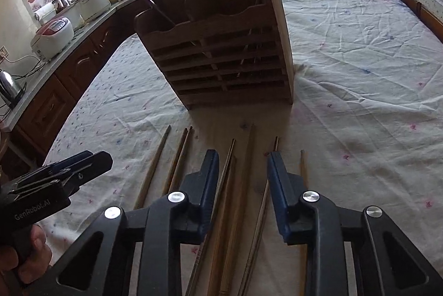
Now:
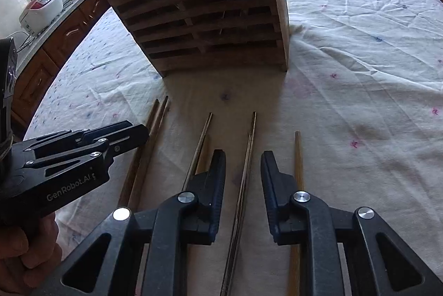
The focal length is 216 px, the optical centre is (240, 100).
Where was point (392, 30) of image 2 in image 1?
[379, 62]
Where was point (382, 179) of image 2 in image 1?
[368, 181]
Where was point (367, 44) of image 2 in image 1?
[357, 76]
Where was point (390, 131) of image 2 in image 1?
[375, 145]
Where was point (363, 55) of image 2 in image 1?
[353, 87]
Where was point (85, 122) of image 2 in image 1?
[116, 148]
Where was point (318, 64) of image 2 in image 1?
[317, 97]
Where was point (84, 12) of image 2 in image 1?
[94, 41]
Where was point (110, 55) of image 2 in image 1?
[133, 87]
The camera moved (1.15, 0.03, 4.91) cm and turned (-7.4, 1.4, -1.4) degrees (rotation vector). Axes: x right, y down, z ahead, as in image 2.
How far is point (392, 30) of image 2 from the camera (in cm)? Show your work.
Same point in image 1: (379, 62)
Lens distortion: too large to triangulate
Depth ≈ 18.5 cm
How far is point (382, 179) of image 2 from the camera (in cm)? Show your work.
Same point in image 1: (368, 181)
Lens distortion: too large to triangulate
Depth ≈ 11.1 cm
